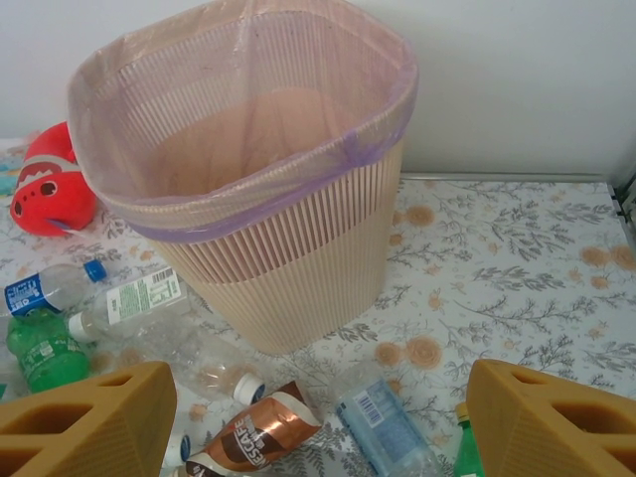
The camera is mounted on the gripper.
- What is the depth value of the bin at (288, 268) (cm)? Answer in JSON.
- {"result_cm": 31.0}
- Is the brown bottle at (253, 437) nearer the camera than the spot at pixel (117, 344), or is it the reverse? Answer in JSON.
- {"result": "brown bottle at (253, 437)"}
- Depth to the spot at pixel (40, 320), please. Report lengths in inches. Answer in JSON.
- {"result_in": 19.2}
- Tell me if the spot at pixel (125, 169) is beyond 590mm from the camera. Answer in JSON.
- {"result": false}
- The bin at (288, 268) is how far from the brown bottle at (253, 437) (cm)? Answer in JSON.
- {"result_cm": 17.7}
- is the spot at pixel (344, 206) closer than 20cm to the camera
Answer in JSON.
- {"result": false}
